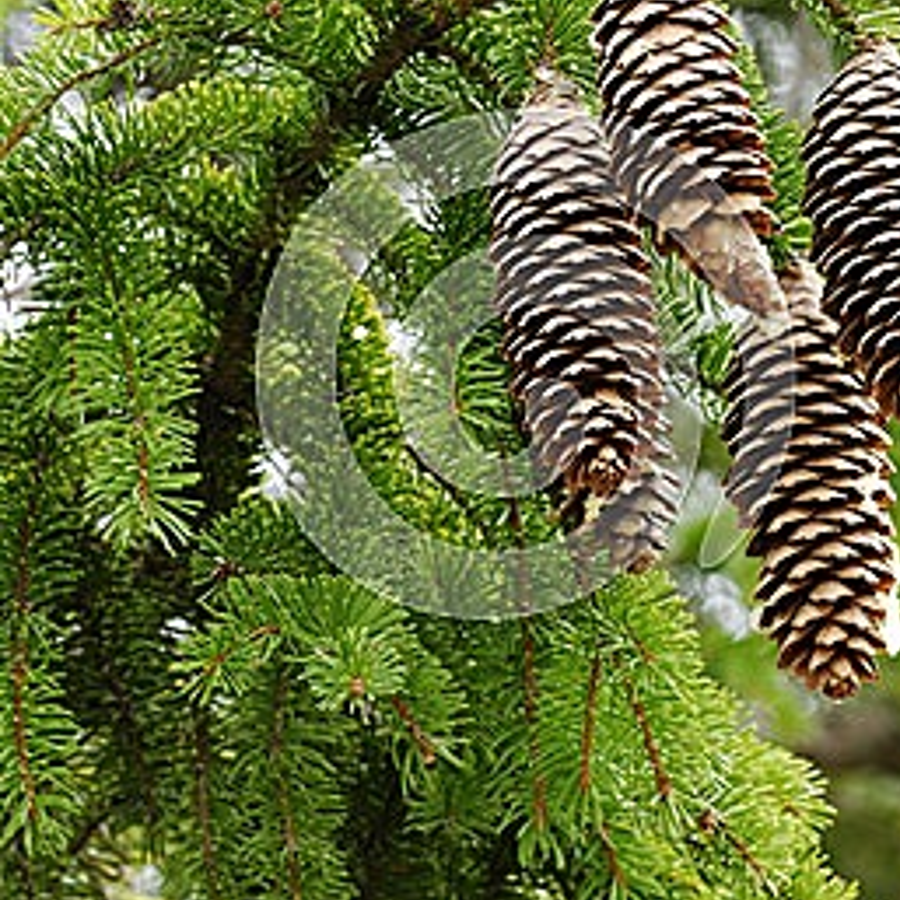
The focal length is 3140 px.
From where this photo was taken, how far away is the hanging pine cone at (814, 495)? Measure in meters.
roughly 0.850m

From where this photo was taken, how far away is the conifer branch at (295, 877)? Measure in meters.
roughly 0.876m

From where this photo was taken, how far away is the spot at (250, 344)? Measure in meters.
roughly 0.917m

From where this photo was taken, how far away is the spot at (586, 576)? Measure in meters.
roughly 0.864m

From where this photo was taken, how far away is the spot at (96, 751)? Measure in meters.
roughly 0.934m

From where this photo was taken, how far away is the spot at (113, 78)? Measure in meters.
roughly 0.878m

